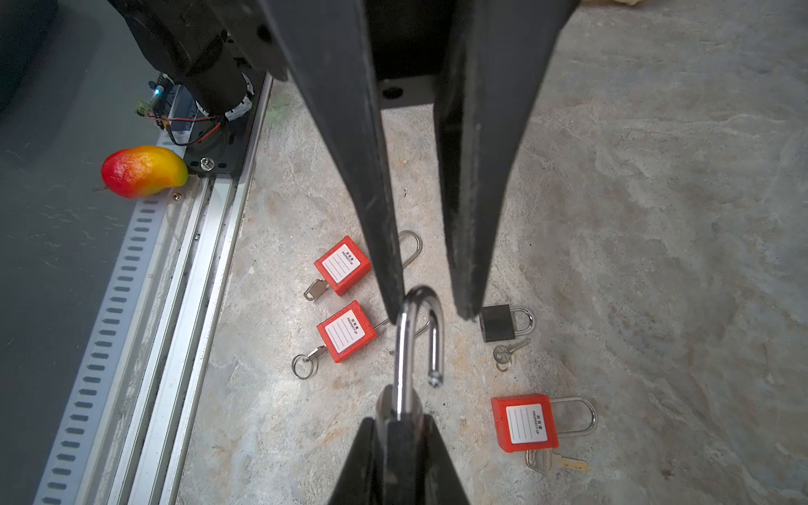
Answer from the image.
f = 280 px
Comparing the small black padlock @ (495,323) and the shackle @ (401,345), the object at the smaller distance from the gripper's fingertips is the shackle.
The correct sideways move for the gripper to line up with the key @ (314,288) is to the left.
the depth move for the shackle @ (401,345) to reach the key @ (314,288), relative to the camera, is farther
